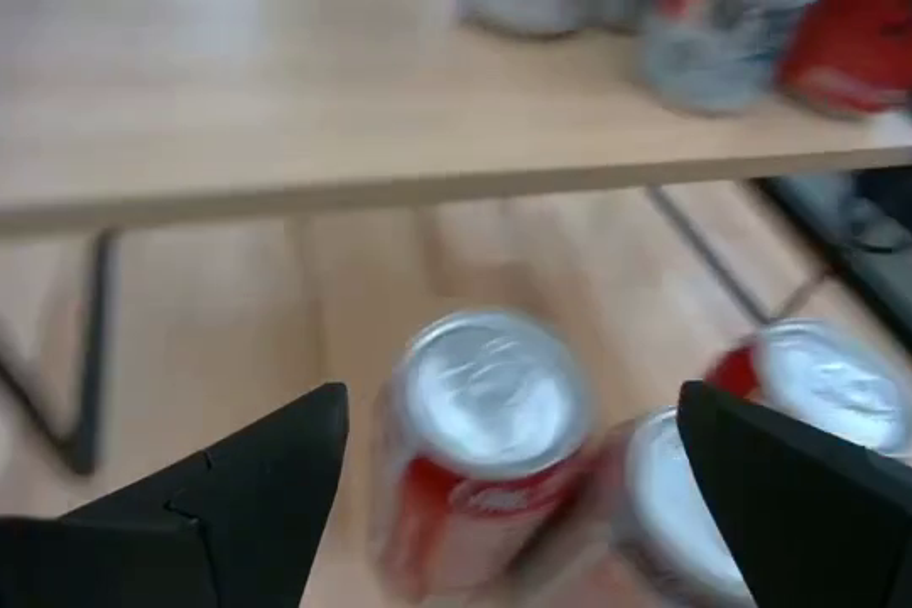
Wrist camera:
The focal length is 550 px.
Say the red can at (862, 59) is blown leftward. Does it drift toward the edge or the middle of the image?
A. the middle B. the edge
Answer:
A. the middle
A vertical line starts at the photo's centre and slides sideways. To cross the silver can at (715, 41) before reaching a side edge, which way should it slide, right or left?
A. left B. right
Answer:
B. right
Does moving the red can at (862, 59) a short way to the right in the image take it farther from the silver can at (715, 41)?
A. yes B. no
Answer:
A. yes
